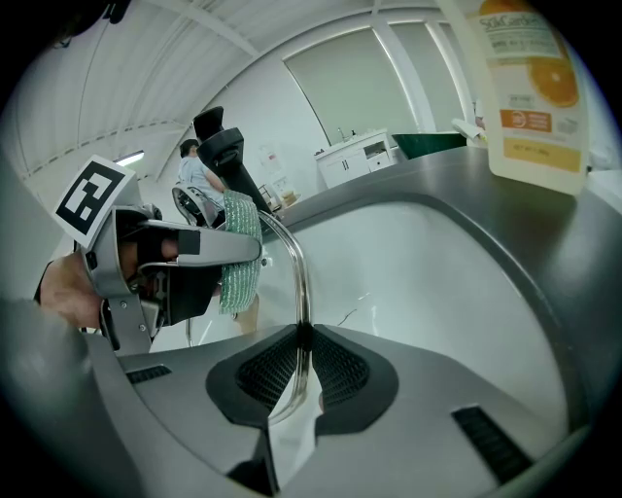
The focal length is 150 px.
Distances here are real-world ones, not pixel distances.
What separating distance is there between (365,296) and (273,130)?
2689 mm

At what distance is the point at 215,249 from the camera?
10.6cm

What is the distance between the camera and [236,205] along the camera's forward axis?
14.0 cm

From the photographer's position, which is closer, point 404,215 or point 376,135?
point 404,215

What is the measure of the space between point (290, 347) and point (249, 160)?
111.42 inches

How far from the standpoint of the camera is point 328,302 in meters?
0.209

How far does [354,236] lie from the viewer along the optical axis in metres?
0.173

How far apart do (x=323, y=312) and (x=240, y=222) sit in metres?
0.169

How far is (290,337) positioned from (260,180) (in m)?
2.748

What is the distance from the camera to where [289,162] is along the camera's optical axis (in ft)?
7.109

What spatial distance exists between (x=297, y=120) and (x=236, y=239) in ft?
8.570

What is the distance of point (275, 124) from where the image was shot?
1.853 meters

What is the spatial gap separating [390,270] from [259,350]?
15.8 centimetres

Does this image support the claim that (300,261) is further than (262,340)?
Yes

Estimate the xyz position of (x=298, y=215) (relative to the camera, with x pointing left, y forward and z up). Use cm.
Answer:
(1.4, 20.7, 5.2)

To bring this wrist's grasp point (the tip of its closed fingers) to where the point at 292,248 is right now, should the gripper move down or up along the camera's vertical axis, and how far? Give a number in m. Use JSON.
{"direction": "up", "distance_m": 0.056}

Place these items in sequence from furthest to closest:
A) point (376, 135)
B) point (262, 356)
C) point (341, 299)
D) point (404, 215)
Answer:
point (376, 135), point (341, 299), point (404, 215), point (262, 356)

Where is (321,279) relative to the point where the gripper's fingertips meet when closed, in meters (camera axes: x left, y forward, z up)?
(-0.024, 0.097, 0.013)

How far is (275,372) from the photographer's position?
0.075m

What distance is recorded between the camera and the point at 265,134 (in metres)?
1.937

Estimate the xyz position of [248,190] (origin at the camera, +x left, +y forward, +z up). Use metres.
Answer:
(0.091, 0.202, 0.092)

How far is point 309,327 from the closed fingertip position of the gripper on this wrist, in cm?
0.9

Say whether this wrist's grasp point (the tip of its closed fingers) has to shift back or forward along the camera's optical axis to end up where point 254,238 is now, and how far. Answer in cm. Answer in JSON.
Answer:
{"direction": "forward", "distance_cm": 3.5}

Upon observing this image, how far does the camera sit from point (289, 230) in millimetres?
196

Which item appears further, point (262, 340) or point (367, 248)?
point (367, 248)

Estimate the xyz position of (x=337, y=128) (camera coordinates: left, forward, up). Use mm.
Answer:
(-446, 1855, 1892)

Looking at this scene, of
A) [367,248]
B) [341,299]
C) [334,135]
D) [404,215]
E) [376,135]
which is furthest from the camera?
[334,135]
